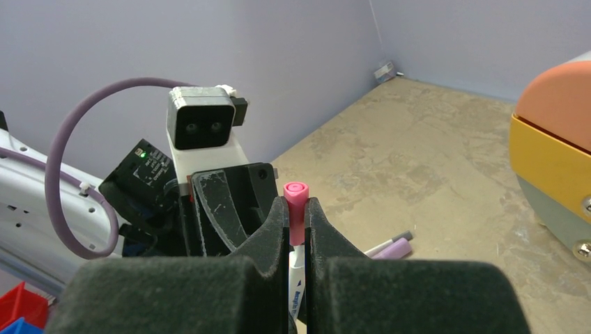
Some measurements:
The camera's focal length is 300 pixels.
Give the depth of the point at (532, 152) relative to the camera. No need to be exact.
31 cm
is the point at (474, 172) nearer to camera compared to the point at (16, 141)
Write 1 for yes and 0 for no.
0
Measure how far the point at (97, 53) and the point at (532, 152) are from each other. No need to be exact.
73 cm
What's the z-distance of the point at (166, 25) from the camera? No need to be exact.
62 cm
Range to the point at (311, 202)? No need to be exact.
13 cm
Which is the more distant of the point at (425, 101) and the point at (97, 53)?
the point at (425, 101)
